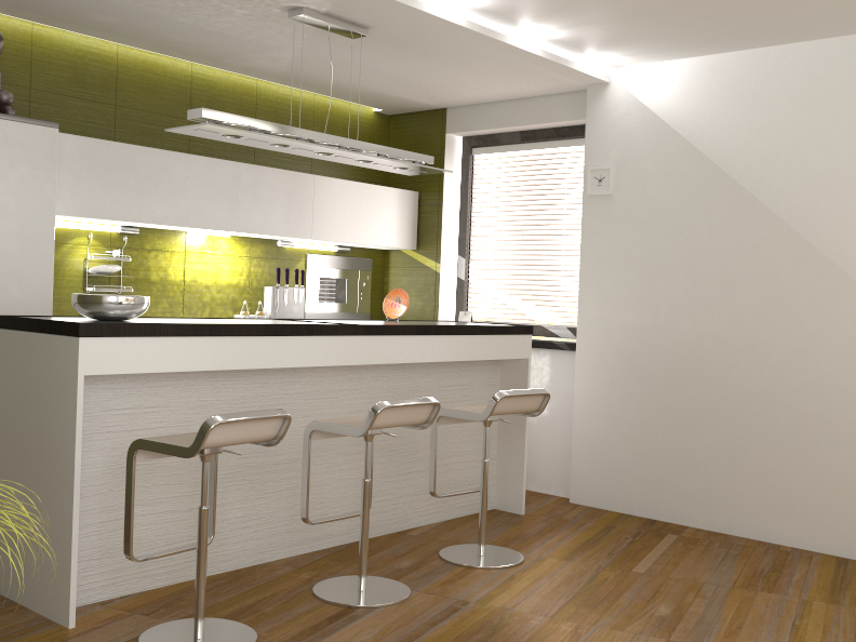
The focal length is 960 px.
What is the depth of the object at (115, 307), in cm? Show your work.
Edge pixels: (72, 305), (149, 306)
Real size ≈ 31.8 cm
Apparent size = √((149 - 72)² + (306 - 305)²) = 77 px
Depth = focal length × real size / apparent size = 960 × 31.8 / 77 = 396.5 cm
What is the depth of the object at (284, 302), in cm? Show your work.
Edge pixels: (263, 302), (305, 302)
Real size ≈ 28.6 cm
Apparent size = 305 - 263 = 42 px
Depth = focal length × real size / apparent size = 960 × 28.6 / 42 = 653.7 cm
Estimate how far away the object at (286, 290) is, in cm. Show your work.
Edge pixels: (287, 268), (285, 307)
Real size ≈ 26.5 cm
Apparent size = √((287 - 285)² + (307 - 268)²) = 39 px
Depth = focal length × real size / apparent size = 960 × 26.5 / 39 = 652.3 cm
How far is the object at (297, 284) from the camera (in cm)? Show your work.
Edge pixels: (297, 269), (297, 302)
Real size ≈ 22.7 cm
Apparent size = 302 - 269 = 33 px
Depth = focal length × real size / apparent size = 960 × 22.7 / 33 = 660.4 cm
